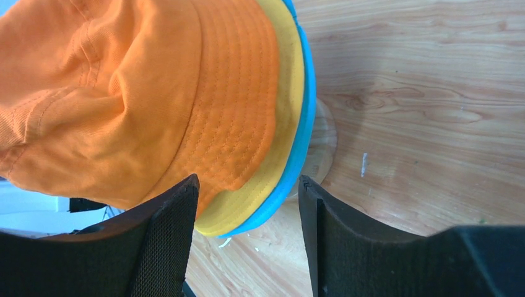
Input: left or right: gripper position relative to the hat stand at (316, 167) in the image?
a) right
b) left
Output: b
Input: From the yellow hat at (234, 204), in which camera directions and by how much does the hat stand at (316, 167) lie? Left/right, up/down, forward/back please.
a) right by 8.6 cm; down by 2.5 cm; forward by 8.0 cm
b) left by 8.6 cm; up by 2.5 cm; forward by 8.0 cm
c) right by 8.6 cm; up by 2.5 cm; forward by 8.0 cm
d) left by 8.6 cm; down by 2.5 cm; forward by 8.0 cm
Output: c
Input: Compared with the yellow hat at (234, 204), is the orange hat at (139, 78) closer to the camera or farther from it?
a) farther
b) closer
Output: b
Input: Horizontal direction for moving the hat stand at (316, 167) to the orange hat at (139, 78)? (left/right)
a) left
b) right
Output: a
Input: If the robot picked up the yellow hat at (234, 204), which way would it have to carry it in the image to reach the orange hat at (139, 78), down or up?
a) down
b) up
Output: b
